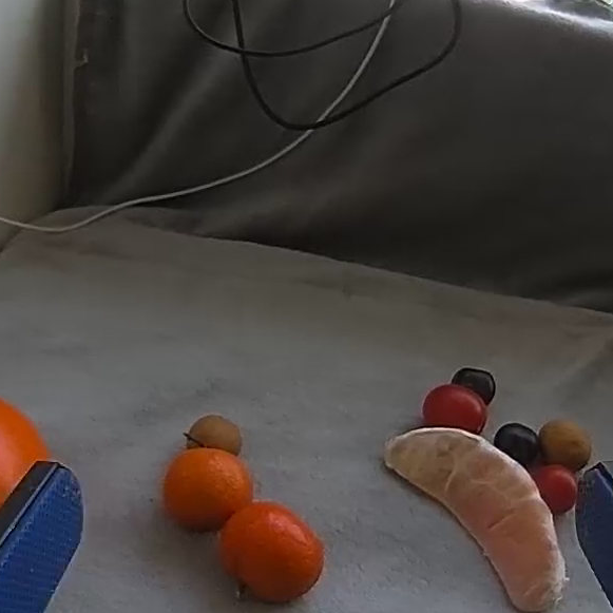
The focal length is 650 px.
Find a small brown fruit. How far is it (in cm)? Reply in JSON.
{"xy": [210, 430], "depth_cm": 28.0}
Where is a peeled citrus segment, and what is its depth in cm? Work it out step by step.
Pixel: (456, 468)
Opposite edges: (465, 529), (527, 472)
Size in the image = sqrt((527 - 465)^2 + (529 - 472)^2) = 84 px
True size: about 3.8 cm
Distance = focal length * true size / size in the image = 650 * 3.8 / 84 = 29.4 cm
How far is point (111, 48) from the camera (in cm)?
40.7
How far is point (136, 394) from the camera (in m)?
0.316
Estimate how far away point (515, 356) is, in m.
0.394
